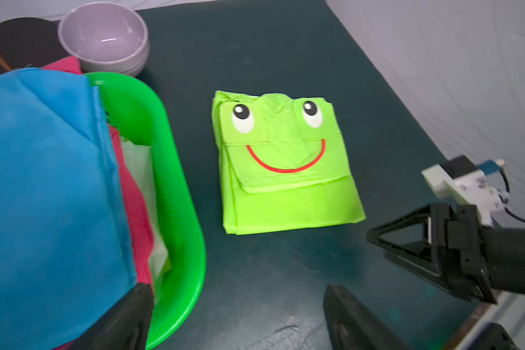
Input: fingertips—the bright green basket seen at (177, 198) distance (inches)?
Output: 5.2
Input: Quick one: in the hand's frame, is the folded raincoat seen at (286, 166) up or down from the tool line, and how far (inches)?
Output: 1.5 down
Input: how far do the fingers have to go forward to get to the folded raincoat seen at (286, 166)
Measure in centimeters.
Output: 23.7
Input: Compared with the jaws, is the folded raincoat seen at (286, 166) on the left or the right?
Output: right
